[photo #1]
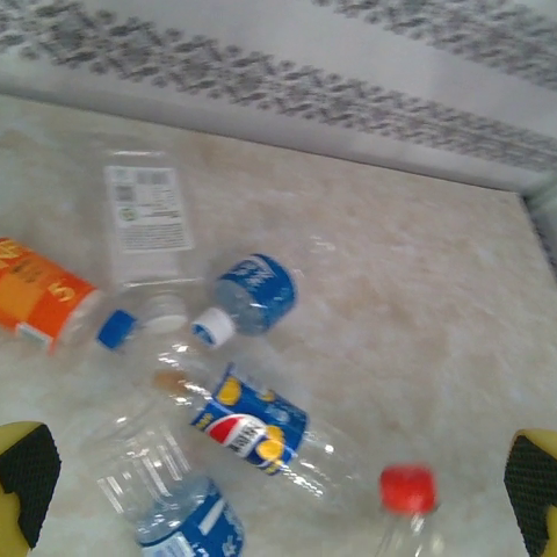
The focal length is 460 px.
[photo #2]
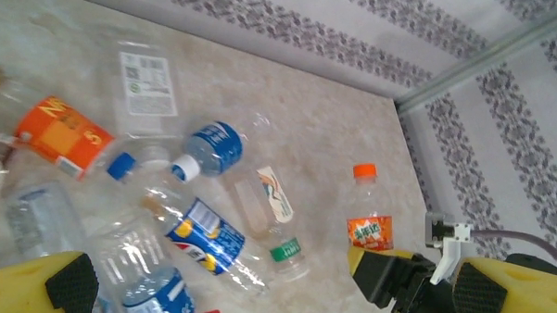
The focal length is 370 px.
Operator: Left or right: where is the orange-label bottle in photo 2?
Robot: Left.
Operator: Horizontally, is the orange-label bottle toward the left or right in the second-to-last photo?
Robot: Left.
